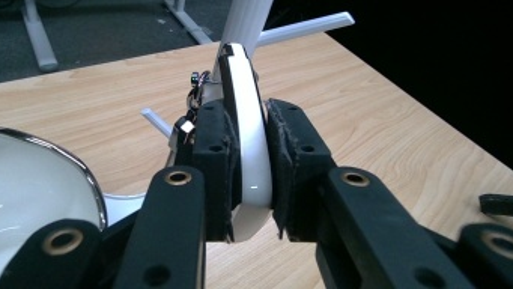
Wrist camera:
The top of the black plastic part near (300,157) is 213 millimeters above the tabletop.
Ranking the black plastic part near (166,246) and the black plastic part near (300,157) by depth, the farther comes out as the black plastic part near (300,157).
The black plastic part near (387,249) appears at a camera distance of 64 millimeters.
